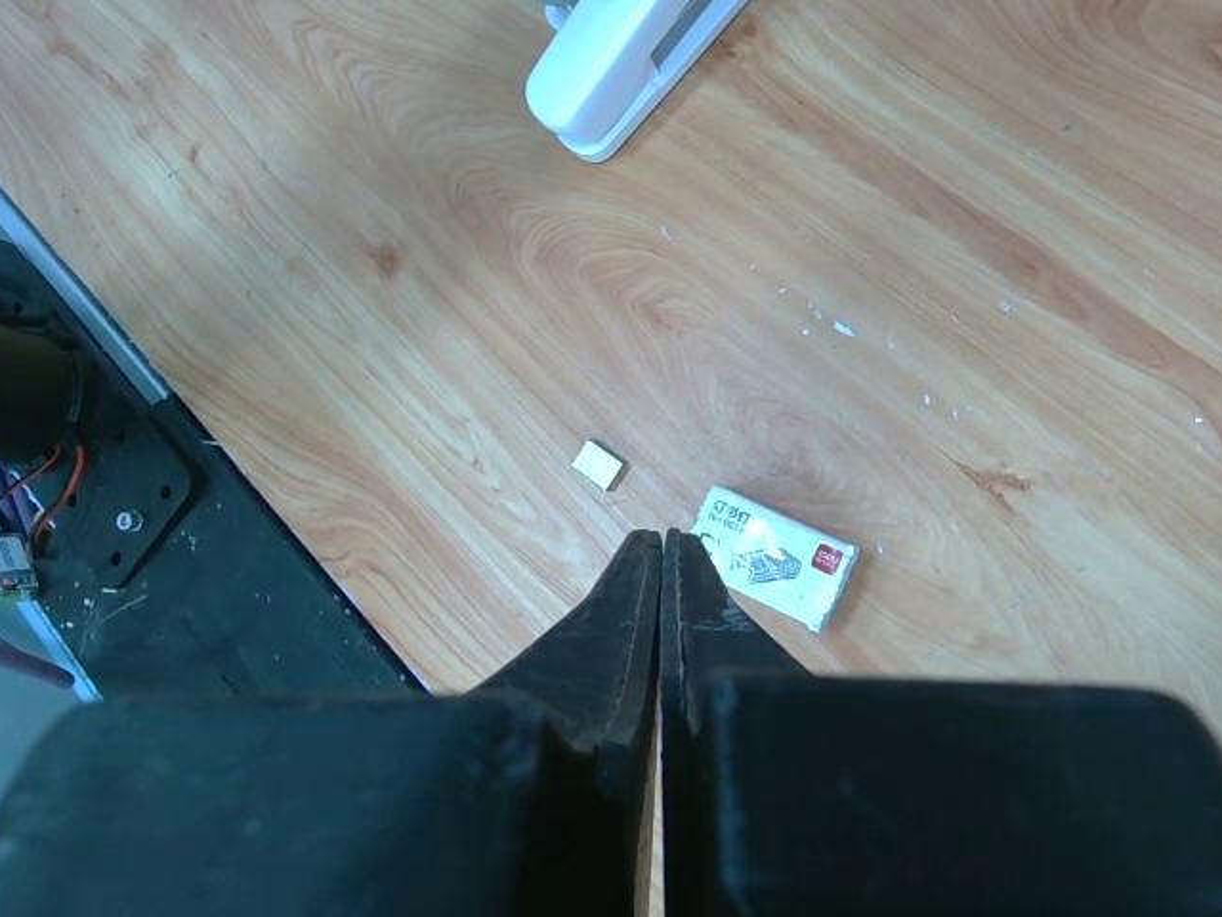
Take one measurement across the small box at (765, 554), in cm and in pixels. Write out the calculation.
Real span ≈ 5.3 cm
Edge pixels: (696, 521), (841, 591)
Span in pixels = √((841 - 696)² + (591 - 521)²) = 161 px
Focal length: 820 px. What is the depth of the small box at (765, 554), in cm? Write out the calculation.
Distance from the camera = focal length × real span / span in pixels = 820 × 5.3 / 161 = 27.0 cm
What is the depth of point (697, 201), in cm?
31.5
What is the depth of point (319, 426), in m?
0.356
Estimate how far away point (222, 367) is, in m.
0.376
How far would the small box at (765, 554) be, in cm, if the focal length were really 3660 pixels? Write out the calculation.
Distance from the camera = focal length × real span / span in pixels = 3660 × 5.3 / 161 = 120.5 cm
